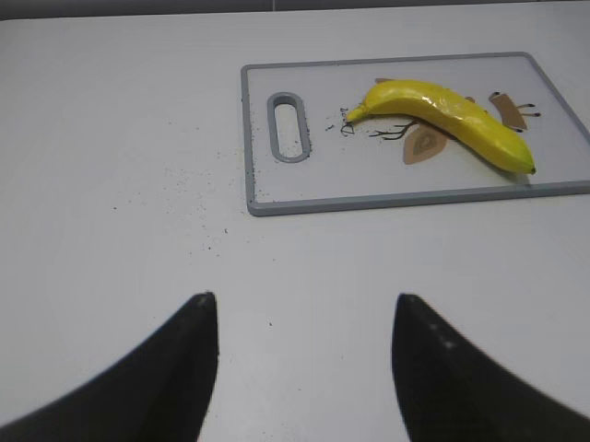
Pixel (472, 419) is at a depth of 7 cm.
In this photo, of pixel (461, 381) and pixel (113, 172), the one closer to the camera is pixel (461, 381).
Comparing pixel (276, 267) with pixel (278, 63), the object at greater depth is pixel (278, 63).
